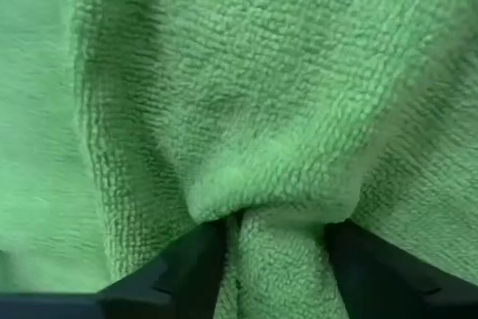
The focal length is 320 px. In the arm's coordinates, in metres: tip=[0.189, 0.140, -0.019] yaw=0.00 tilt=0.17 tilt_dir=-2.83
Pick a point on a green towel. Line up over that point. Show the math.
Green towel: pixel (275, 219)
Where the gripper would land: (283, 233)
Gap right in the picture ≈ -0.002 m
Gap up in the picture ≈ 0.008 m
Picture right, in the arm's axes = (cos(yaw), sin(yaw)) = (cos(0.00), sin(0.00)) = (1.000, 0.000)
Picture up, in the arm's axes = (-sin(yaw), cos(yaw)) = (0.000, 1.000)
Move = gap right * picture right + gap up * picture up = -0.002 * (1.000, 0.000) + 0.008 * (0.000, 1.000) = (-0.002, 0.008) m
Target = tip + move = (0.189, 0.140) + (-0.002, 0.008) = (0.187, 0.148) m
Distance to move = sqrt((-0.002)^2 + 0.008^2) = 0.008 m
Lined up to begin with (within 0.02 m)? 0.008 < 0.02, so yes
